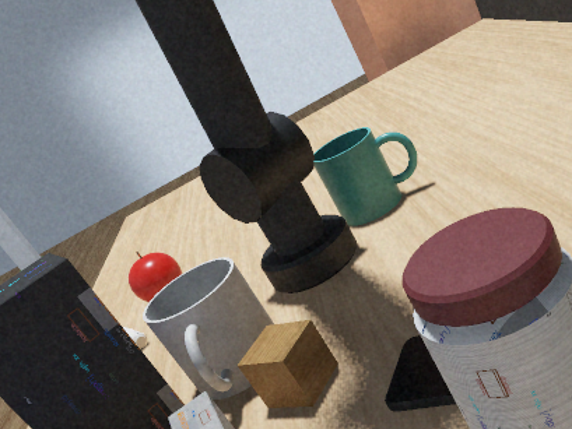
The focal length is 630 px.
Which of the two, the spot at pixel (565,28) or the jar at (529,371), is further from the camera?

The farther one is the spot at pixel (565,28).

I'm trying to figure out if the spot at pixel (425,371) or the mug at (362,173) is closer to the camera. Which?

The spot at pixel (425,371) is closer to the camera.

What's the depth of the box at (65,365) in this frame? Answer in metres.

0.487 meters, roughly.

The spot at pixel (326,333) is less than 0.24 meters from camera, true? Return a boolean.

False

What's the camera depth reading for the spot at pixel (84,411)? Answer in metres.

0.493 meters or so.

